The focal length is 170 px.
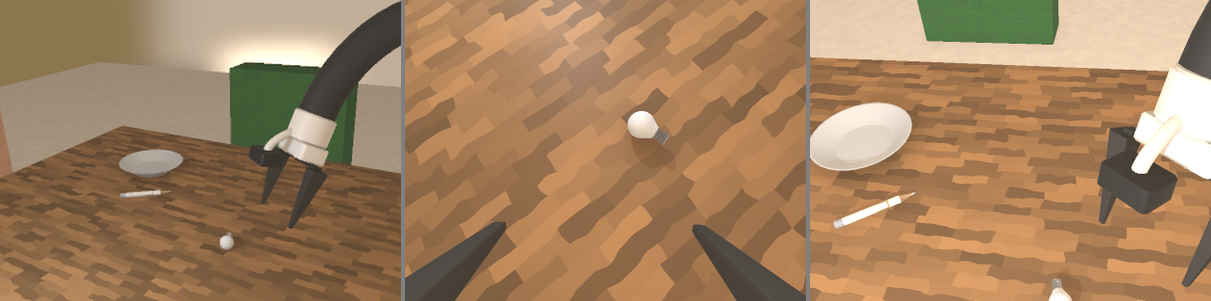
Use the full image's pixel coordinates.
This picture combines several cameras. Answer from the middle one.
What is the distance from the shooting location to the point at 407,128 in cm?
18.9

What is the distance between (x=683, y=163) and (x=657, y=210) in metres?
0.053

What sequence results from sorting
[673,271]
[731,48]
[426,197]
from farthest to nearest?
1. [731,48]
2. [426,197]
3. [673,271]

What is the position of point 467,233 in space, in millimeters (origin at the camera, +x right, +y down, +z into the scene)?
(-130, 78, 162)

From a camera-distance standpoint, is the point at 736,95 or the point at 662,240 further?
the point at 736,95

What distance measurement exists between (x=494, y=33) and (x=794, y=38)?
1.159ft

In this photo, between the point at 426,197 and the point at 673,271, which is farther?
the point at 426,197

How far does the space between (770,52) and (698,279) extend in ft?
0.812

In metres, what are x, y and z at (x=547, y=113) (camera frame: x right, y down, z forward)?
(-0.063, -0.040, 0.186)

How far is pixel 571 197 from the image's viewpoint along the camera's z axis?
16.6 cm

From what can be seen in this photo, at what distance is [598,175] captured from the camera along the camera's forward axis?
0.557 feet

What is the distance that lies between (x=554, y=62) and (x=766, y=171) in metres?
0.249

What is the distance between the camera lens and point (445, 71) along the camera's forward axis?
20.3 cm

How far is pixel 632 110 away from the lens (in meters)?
0.184

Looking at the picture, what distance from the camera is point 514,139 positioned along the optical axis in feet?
0.595

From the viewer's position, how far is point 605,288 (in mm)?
148

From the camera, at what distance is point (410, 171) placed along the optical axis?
0.583 feet
